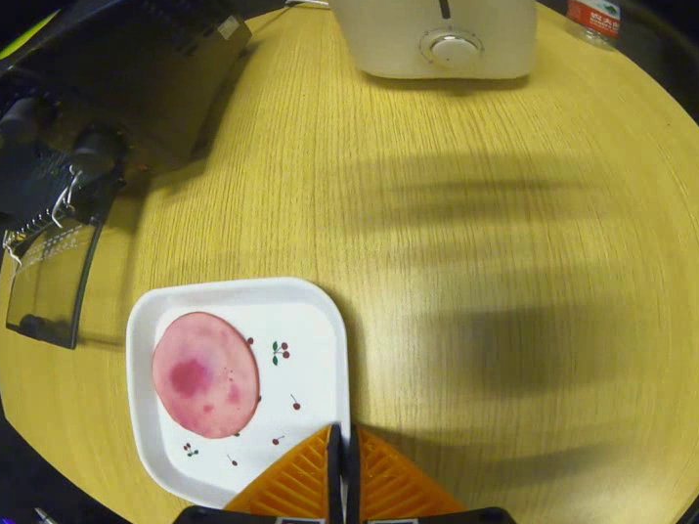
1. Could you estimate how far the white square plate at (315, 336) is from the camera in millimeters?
155 millimetres
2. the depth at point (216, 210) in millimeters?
206 millimetres
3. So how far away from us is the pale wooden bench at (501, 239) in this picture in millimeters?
151 millimetres
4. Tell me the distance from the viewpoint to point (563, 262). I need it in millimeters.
139 millimetres
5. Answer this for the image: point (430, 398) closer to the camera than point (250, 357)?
Yep
